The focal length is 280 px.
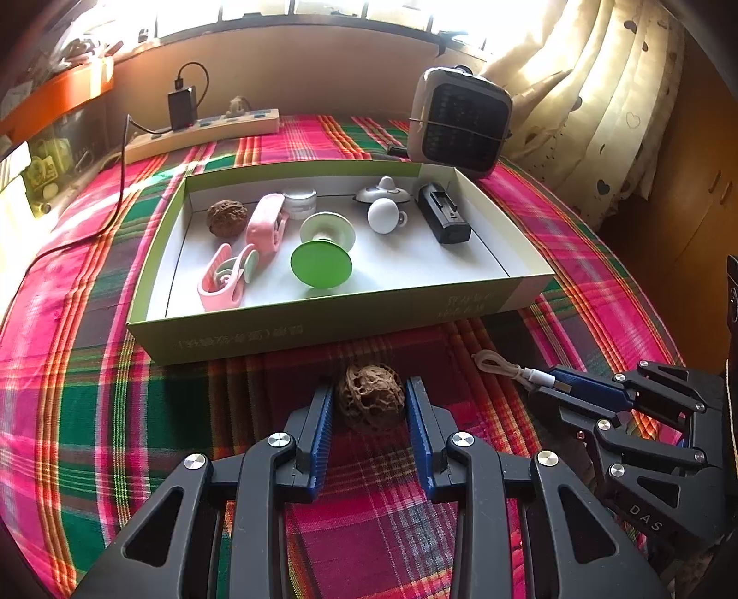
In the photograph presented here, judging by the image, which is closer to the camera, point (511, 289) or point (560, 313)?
point (511, 289)

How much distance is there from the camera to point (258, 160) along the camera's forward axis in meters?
0.26

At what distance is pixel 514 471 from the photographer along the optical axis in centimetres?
6.5

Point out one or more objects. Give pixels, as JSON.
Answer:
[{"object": "plaid cloth", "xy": [116, 415]}]

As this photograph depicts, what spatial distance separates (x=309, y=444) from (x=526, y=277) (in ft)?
0.47

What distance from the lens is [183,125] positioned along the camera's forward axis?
283mm

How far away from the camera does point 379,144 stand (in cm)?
34.9

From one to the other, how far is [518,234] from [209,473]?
0.22 m

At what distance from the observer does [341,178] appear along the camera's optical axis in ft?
0.71

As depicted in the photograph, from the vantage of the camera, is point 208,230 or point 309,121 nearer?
point 208,230

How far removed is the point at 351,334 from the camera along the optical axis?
0.14m

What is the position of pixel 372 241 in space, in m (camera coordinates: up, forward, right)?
(0.051, 0.197, 0.003)

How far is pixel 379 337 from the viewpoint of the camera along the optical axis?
5.89 inches

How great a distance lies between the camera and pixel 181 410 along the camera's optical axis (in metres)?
0.11

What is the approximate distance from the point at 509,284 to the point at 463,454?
109 millimetres

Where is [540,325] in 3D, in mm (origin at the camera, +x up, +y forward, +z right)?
(-9, 177, 123)

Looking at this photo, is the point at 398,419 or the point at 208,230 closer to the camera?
the point at 398,419

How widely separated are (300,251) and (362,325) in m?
0.05
